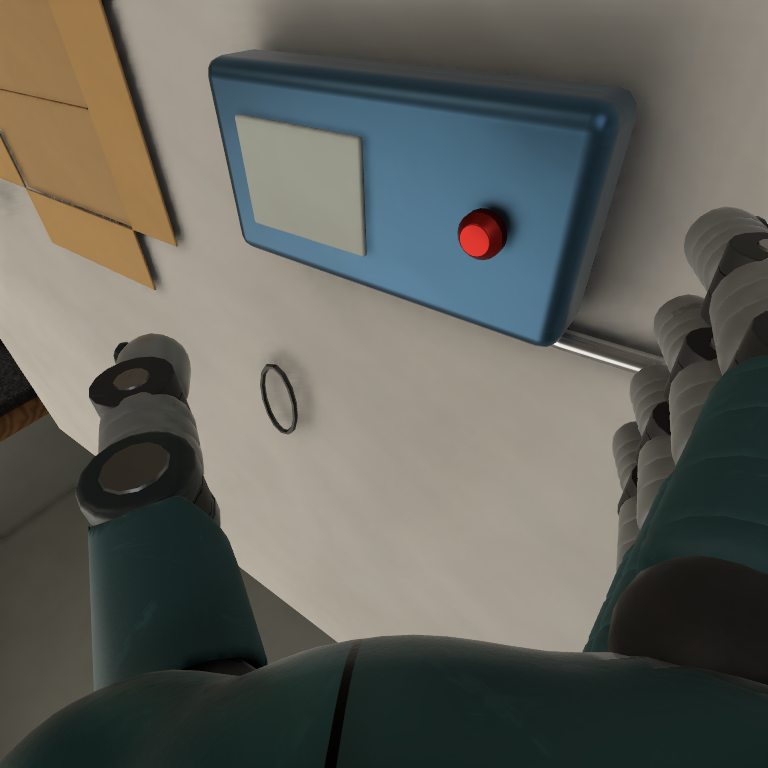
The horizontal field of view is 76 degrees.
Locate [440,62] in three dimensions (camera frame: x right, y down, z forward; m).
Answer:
(0.022, -0.125, 0.190)

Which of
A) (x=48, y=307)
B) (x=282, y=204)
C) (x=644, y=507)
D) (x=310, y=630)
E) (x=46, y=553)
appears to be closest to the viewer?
(x=644, y=507)

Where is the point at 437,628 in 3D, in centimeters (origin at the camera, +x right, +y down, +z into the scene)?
(5.4, 24.8, 49.5)

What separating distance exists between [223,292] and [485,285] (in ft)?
0.809

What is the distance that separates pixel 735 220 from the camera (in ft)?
0.347

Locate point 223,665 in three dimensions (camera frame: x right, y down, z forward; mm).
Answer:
(-24, 41, 72)

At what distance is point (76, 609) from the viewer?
8.628 ft

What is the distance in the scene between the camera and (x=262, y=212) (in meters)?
0.241

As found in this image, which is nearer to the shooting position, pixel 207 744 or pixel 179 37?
pixel 207 744

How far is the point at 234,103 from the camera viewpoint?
216 millimetres

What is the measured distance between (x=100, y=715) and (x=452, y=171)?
175 millimetres

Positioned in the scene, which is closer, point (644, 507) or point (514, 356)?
point (644, 507)

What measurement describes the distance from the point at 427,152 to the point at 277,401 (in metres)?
0.287

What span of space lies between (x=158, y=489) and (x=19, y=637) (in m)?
3.311

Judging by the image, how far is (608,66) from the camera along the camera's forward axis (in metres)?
0.160

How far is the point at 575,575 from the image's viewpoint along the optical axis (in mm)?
319

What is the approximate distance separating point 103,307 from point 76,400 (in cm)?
40.2

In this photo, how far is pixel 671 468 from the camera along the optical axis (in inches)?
4.40

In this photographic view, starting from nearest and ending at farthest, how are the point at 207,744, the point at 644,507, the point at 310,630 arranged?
1. the point at 207,744
2. the point at 644,507
3. the point at 310,630

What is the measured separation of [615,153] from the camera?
15.2 centimetres

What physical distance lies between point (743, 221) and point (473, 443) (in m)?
0.213

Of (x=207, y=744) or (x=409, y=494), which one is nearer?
(x=207, y=744)

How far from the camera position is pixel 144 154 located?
1.060 ft
